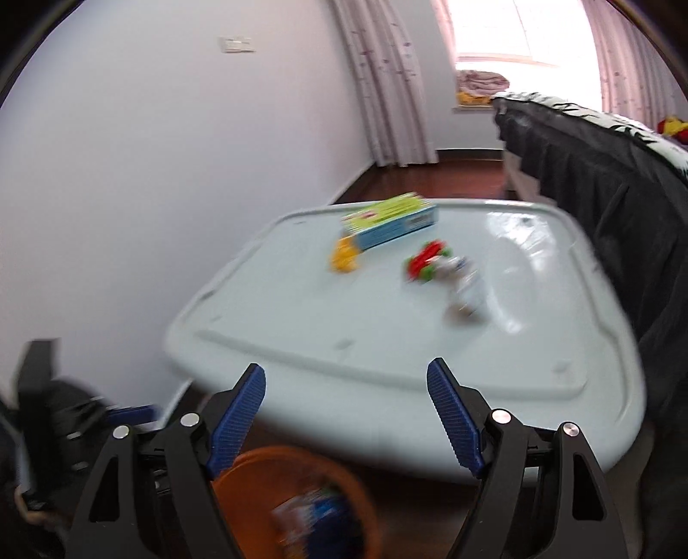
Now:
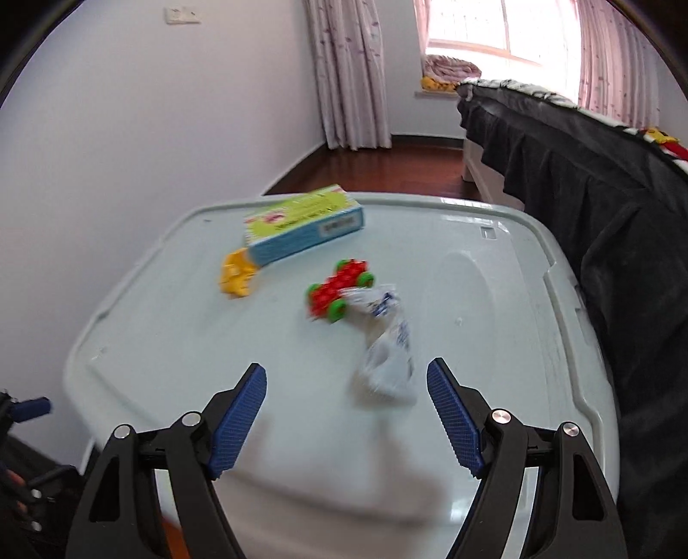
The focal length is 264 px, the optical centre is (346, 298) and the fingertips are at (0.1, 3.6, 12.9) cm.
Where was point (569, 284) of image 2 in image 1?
[589, 253]
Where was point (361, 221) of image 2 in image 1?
[435, 217]
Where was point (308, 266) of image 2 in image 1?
[398, 250]
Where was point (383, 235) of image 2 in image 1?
[451, 227]
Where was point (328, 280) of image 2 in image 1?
[419, 254]
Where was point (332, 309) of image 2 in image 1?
[424, 272]
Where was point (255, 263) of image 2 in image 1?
[359, 247]
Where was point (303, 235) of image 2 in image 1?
[394, 228]
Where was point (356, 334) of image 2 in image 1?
[442, 287]
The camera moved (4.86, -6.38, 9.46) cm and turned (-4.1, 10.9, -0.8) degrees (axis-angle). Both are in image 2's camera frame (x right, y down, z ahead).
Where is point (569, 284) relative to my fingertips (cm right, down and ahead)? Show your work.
In image 1: (589, 253)
Lens distortion: too large to triangulate
Depth by eye ≈ 20.9 cm
Right of the camera ≈ 23.9 cm
Down from the camera ≈ -1.6 cm
From the fingertips = (right, down, depth) - fingertips = (23.9, -1.6, 20.9) - (0.1, 3.6, 12.9) = (23.8, -5.2, 8.0) cm
Between the fingers? no
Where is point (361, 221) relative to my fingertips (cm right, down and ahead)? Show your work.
In image 1: (435, 217)
Lens distortion: too large to triangulate
Depth by eye ≈ 31.1 cm
Right of the camera ≈ 1.8 cm
Down from the camera ≈ -9.4 cm
From the fingertips = (right, down, depth) - fingertips = (1.8, -9.4, 31.1) - (0.1, 3.6, 12.9) = (1.7, -13.0, 18.2) cm
Between the fingers? no
